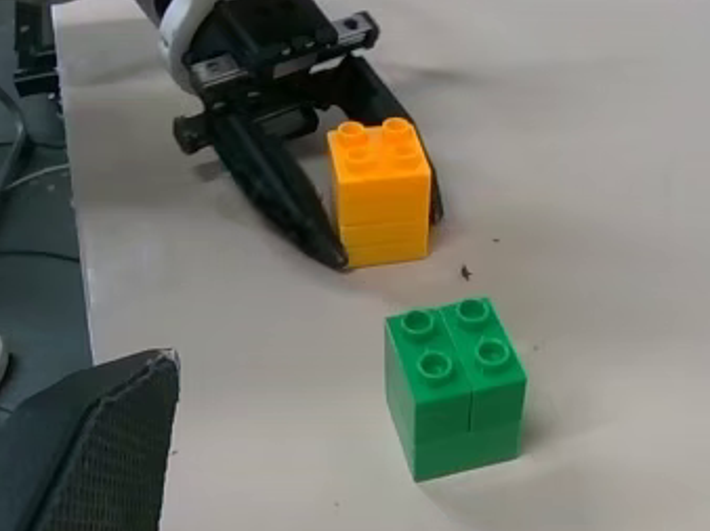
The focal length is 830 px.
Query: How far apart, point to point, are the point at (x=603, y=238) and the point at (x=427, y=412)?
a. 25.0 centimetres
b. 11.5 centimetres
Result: b
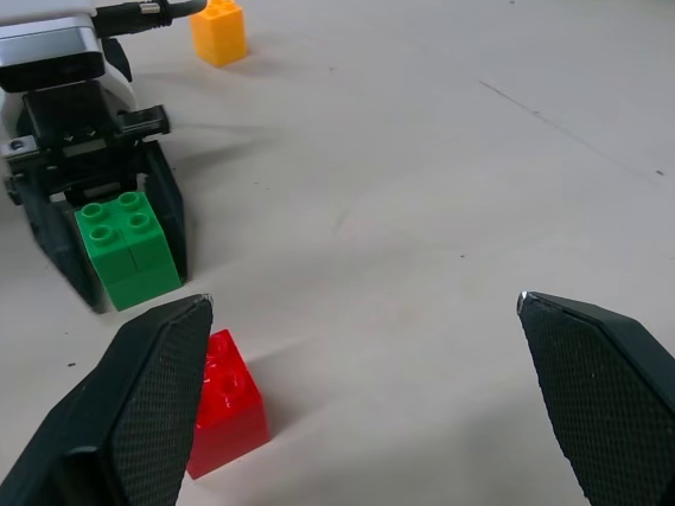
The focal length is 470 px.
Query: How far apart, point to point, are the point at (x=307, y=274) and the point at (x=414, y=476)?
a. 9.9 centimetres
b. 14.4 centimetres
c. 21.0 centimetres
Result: a
